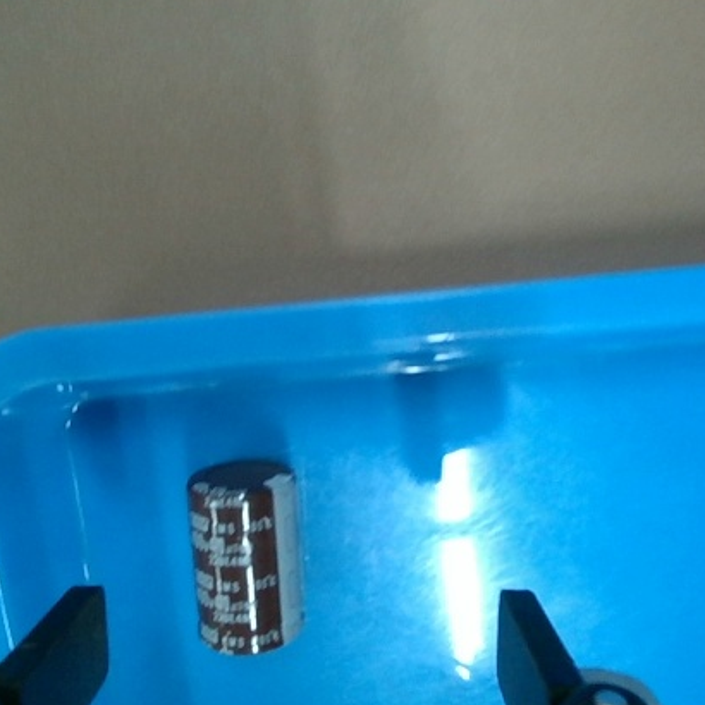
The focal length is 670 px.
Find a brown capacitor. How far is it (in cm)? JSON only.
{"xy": [246, 557], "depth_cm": 17.2}
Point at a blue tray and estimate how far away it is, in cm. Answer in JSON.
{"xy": [649, 451], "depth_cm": 19.7}
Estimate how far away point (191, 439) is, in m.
0.19
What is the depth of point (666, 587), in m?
0.21
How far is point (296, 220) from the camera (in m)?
0.18
